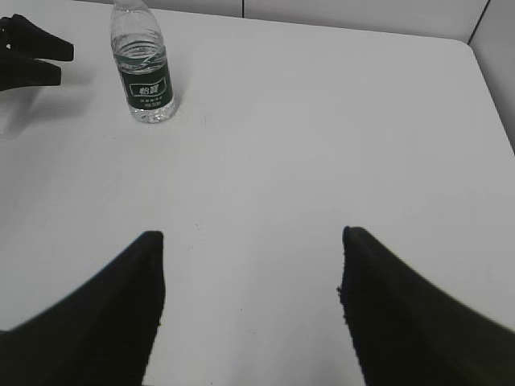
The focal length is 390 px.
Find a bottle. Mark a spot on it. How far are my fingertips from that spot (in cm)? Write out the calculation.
Where the fingertips would meet: at (255, 260), depth: about 12.1 cm
Bottle: at (138, 47), depth: about 42.1 cm
Ahead = object depth - fingertip depth = 42.1 - 12.1 = 30.0 cm
Right of the fingertips: about -12.7 cm
Down from the fingertips: about -16.3 cm
Straight-line distance = sqrt(ahead^2 + right^2 + down^2) = sqrt(30.0^2 + (-12.7)^2 + (-16.3)^2) = 36.4 cm
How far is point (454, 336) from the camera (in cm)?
6.8
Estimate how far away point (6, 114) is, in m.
0.498
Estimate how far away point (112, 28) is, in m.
0.420
